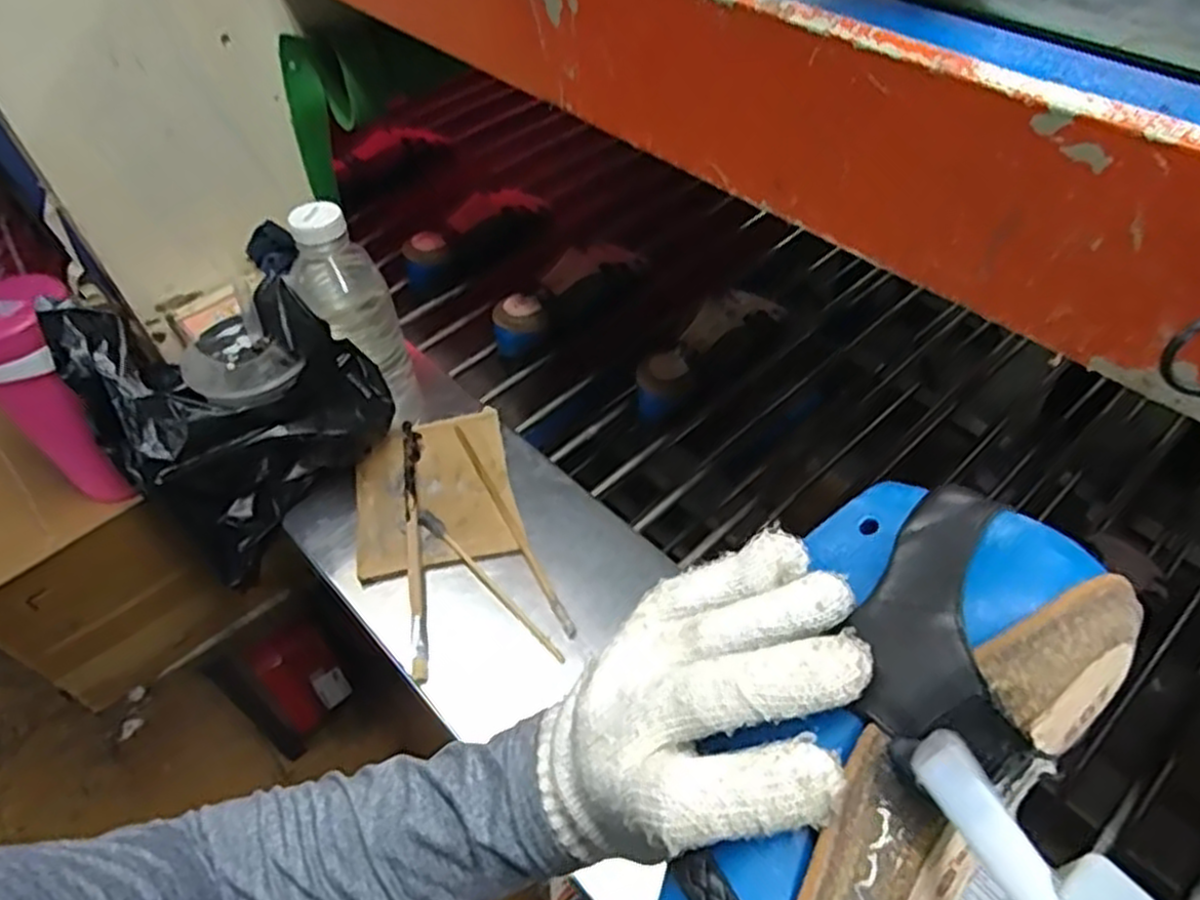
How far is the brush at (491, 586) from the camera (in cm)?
70.0
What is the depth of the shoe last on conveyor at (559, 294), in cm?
96.8
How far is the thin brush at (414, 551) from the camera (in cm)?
71.7
